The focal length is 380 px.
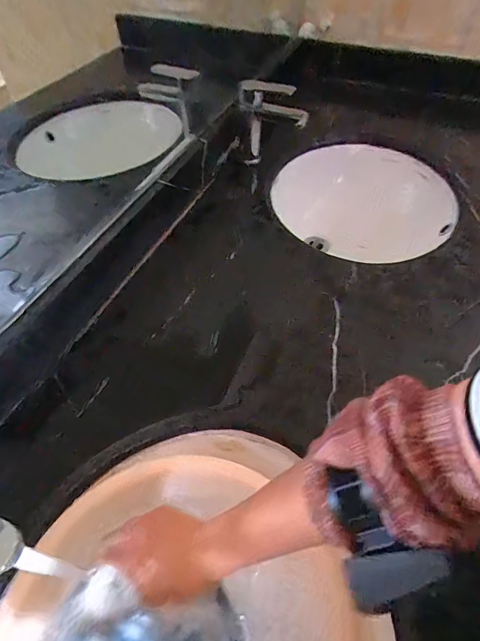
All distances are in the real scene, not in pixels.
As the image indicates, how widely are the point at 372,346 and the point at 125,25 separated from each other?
4.799 feet

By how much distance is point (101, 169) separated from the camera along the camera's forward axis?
111.6 centimetres

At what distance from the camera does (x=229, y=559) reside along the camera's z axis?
314 millimetres

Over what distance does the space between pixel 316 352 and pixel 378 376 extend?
0.275ft

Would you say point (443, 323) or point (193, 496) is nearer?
point (193, 496)

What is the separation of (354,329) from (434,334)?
0.114 meters

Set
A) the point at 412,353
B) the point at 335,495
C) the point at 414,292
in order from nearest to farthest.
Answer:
1. the point at 335,495
2. the point at 412,353
3. the point at 414,292

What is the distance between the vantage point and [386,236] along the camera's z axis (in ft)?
3.493

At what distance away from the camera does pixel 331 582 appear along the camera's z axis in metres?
0.403

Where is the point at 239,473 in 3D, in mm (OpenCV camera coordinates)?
(-1, 176, 435)

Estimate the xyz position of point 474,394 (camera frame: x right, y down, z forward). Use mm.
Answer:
(141, 45, 227)

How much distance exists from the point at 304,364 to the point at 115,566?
0.299 m

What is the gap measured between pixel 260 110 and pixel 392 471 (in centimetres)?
70.8

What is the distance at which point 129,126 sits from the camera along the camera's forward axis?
3.706 feet

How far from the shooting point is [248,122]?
0.780 m

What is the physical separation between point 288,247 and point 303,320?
152 millimetres

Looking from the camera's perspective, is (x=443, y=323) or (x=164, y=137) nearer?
(x=443, y=323)

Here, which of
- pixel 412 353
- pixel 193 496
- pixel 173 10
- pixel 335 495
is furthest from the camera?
pixel 173 10

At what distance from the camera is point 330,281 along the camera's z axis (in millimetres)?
583

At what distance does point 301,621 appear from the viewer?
15.05 inches

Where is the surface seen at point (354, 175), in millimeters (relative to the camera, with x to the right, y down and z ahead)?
(288, -365, 952)

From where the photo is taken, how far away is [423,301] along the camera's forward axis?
1.874ft

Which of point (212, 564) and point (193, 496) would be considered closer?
point (212, 564)
